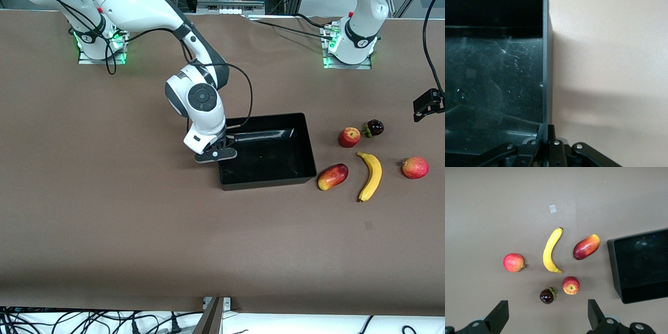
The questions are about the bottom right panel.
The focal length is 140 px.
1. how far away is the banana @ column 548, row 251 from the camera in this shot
It's 0.535 m away.
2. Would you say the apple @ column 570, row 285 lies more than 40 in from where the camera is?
no
